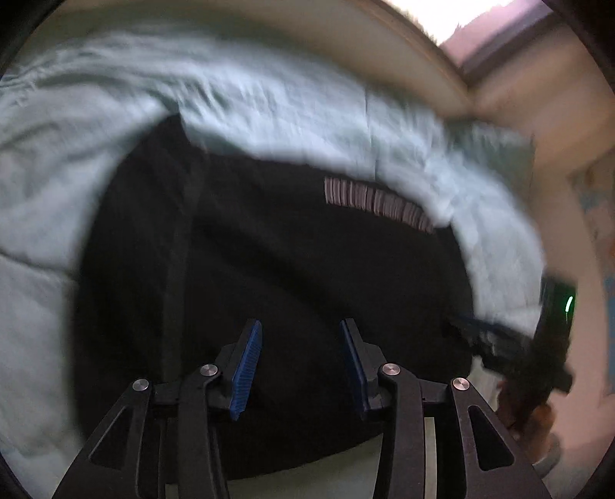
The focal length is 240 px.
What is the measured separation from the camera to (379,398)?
6.7 cm

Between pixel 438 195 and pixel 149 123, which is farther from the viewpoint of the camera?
pixel 438 195

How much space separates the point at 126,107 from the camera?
0.196 meters

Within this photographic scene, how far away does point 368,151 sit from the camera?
0.424 metres

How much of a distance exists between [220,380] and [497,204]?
812 millimetres

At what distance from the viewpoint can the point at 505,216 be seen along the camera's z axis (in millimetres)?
517

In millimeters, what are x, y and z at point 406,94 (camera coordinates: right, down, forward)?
(311, -499, 535)

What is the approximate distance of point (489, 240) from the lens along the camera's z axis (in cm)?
50.0

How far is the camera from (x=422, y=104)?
55.0cm

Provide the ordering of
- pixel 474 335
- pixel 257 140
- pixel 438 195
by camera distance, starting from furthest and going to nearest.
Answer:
pixel 438 195 > pixel 257 140 > pixel 474 335

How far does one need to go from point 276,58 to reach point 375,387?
1.847 feet

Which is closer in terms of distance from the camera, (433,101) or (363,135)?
(363,135)

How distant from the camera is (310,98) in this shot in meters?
0.390

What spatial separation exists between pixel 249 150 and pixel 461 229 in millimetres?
533

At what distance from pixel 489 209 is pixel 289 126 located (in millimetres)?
605

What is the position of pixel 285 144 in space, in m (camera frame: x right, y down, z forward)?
(-0.025, -0.170, 0.318)

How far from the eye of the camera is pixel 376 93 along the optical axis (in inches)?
19.69
